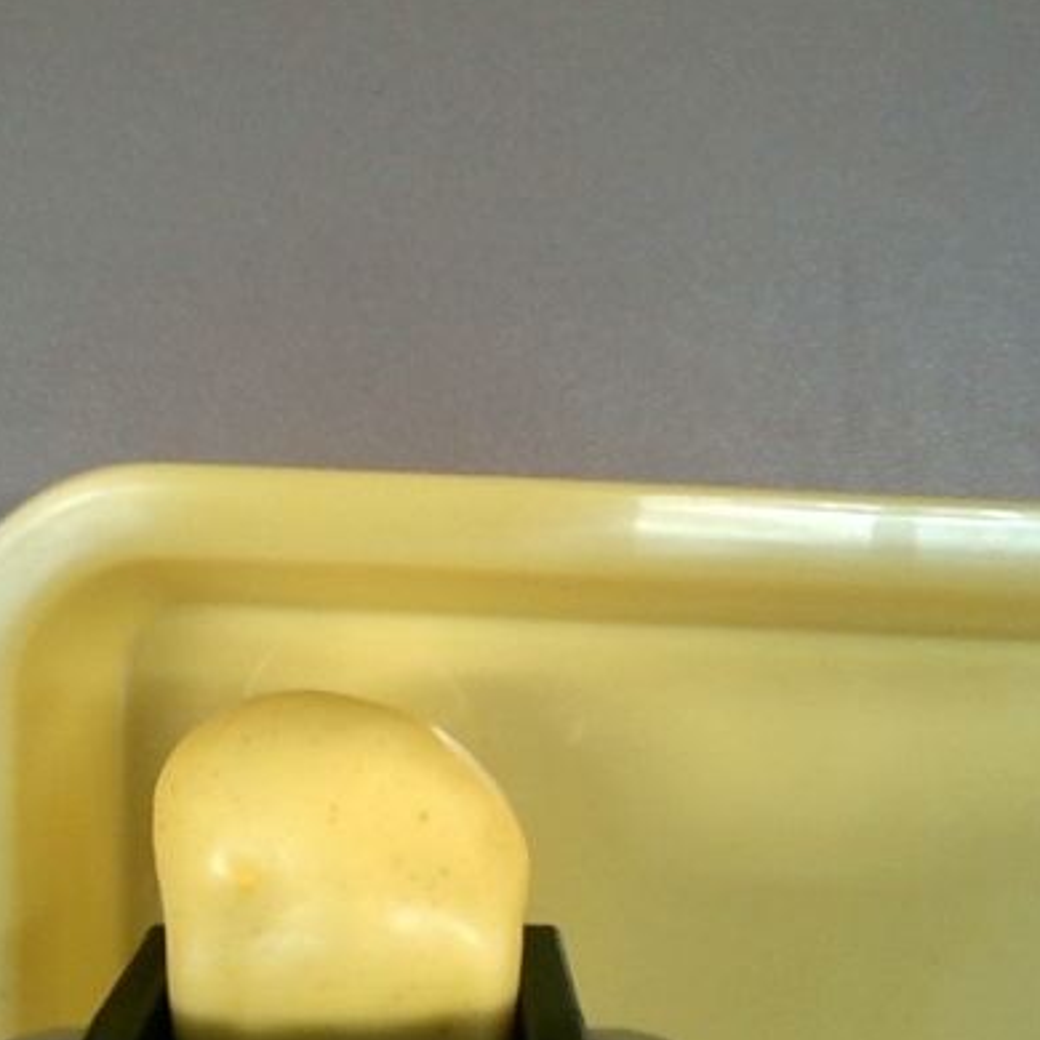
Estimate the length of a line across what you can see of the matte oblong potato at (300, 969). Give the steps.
Physical span ≈ 4.3 cm
Endpoints: (169, 969), (518, 969)
Span in the image = 518 - 169 = 349 px
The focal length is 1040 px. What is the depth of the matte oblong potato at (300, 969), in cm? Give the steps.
Depth = focal length * physical span / span in the image = 1040 * 4.3 / 349 = 12.8 cm
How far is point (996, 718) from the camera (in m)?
0.190
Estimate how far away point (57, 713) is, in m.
0.180
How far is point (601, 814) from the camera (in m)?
0.193
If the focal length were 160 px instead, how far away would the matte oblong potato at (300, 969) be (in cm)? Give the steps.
Depth = focal length * physical span / span in the image = 160 * 4.3 / 349 = 2.0 cm
